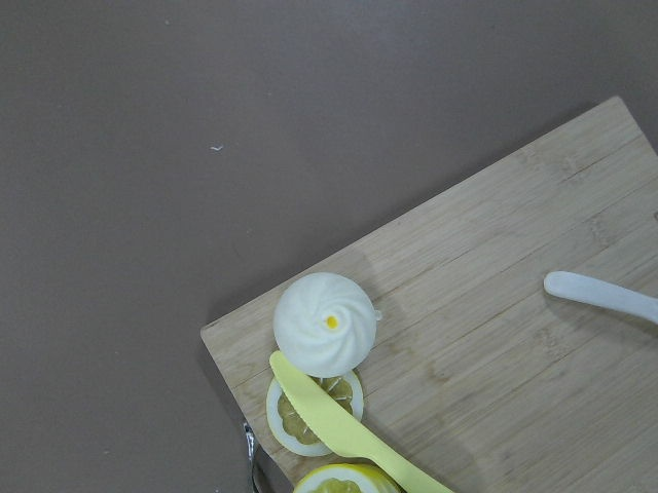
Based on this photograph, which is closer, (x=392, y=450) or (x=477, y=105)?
(x=392, y=450)

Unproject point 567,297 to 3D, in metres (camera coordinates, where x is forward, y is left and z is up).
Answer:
(0.306, -0.152, -0.031)

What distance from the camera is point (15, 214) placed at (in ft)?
0.982

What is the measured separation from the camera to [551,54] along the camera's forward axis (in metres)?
0.355

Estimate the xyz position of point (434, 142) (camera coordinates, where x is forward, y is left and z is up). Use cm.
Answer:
(33.5, -7.4, 7.5)

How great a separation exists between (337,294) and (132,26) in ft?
0.760

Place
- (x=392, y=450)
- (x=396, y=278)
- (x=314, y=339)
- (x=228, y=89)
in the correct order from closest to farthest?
(x=314, y=339)
(x=392, y=450)
(x=396, y=278)
(x=228, y=89)

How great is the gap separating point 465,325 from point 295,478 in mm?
139

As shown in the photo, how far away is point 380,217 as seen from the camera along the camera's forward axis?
0.324 metres

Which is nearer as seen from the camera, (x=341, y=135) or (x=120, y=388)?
(x=120, y=388)

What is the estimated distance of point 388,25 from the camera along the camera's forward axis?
1.127ft

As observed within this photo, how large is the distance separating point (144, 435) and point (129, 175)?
6.47 inches

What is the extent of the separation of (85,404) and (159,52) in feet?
0.761

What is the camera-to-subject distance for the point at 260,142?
0.322 meters

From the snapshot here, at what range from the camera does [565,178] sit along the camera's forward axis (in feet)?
1.066

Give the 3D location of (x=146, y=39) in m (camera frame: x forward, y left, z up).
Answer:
(0.322, 0.123, 0.142)

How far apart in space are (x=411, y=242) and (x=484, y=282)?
0.054m

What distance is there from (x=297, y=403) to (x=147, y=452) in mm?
98

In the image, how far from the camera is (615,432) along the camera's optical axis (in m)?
0.304

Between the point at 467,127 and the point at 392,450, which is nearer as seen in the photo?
the point at 392,450

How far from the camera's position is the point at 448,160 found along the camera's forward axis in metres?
0.335

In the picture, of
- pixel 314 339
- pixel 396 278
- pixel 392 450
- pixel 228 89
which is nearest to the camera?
pixel 314 339

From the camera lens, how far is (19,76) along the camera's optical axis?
0.310 metres
